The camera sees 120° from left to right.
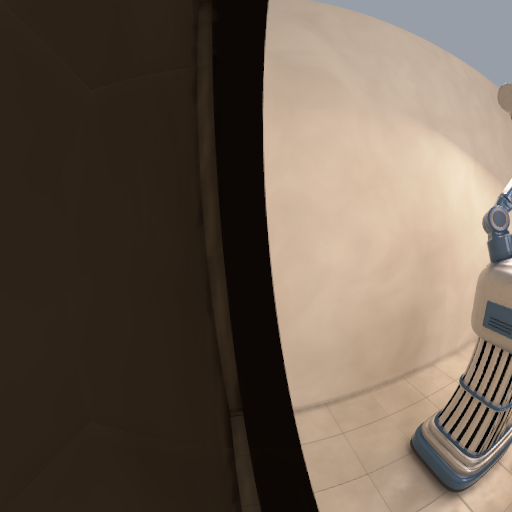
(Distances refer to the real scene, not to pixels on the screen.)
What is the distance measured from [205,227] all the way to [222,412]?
2.687 feet

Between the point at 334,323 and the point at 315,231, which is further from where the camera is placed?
the point at 334,323

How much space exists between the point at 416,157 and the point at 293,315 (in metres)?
1.181

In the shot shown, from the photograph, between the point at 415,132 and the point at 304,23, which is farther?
the point at 415,132

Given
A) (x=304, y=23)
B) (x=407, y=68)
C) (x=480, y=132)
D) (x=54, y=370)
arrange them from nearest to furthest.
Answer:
1. (x=54, y=370)
2. (x=304, y=23)
3. (x=407, y=68)
4. (x=480, y=132)

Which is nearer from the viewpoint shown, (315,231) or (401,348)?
(315,231)

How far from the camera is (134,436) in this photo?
0.391 feet

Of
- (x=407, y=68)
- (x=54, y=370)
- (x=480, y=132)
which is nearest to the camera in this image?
(x=54, y=370)

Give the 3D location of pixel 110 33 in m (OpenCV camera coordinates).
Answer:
(-0.107, -0.164, 0.103)

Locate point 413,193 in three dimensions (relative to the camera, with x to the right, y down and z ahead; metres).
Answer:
(0.923, -0.366, 1.198)

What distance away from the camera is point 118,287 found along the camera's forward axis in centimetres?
15.1

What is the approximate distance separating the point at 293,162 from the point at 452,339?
1.858 metres

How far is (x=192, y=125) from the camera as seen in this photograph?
77.3cm

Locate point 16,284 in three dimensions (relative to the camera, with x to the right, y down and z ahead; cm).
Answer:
(-8.4, 1.0, 5.6)

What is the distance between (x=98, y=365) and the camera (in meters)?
0.105

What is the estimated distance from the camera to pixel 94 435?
0.079 m

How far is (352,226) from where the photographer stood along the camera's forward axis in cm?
116.6

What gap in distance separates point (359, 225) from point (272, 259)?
487 mm

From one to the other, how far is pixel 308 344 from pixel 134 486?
124.2 centimetres

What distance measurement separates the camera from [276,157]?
1059 mm

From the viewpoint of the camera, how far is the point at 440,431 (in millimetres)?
682

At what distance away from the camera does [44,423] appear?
0.051 m

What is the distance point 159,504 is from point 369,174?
1.375 metres
